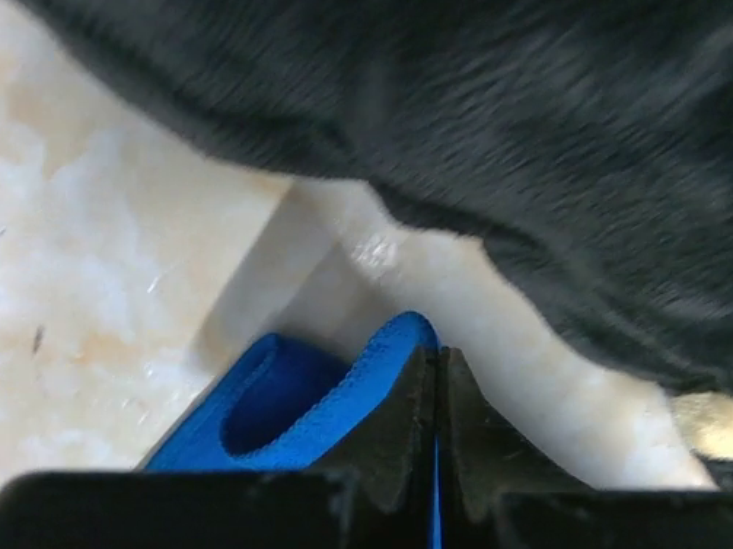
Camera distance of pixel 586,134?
69 millimeters.

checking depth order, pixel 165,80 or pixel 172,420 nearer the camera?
Pixel 165,80.

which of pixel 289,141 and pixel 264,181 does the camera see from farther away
Pixel 264,181.

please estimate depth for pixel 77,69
174 millimeters.

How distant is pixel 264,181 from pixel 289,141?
83 millimeters.

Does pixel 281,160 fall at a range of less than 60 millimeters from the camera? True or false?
False.

